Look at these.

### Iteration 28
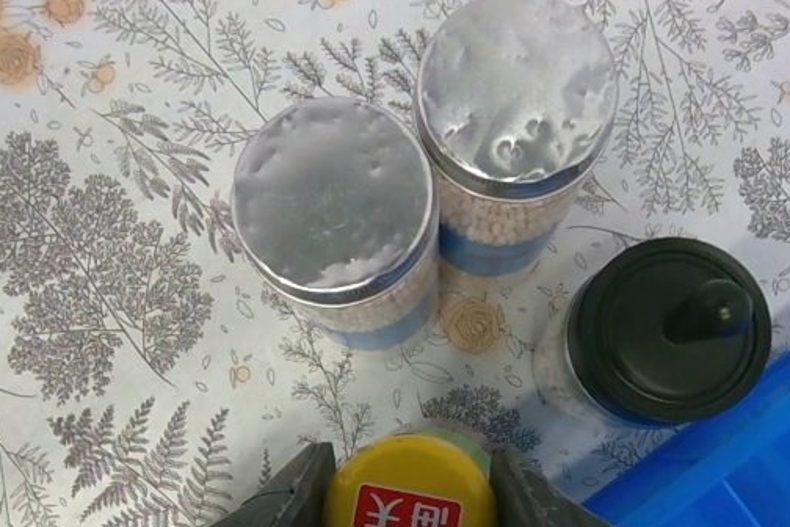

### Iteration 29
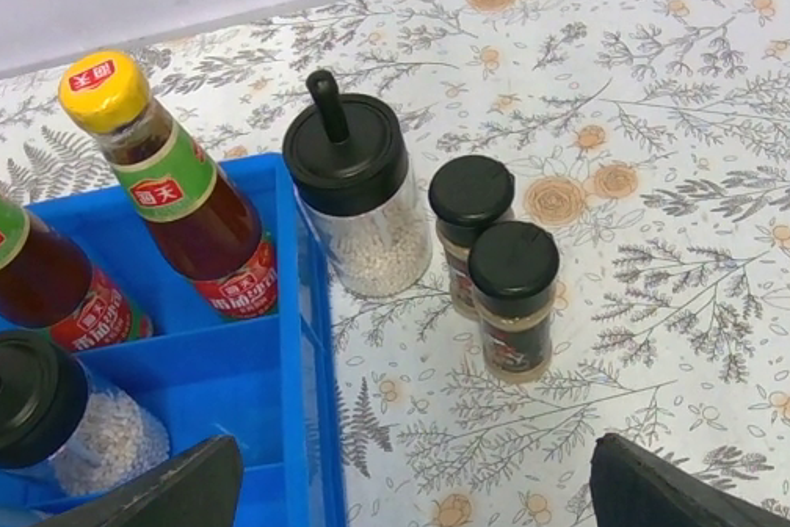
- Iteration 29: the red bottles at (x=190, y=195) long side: 15.3 cm
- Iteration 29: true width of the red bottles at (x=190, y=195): 4.0 cm
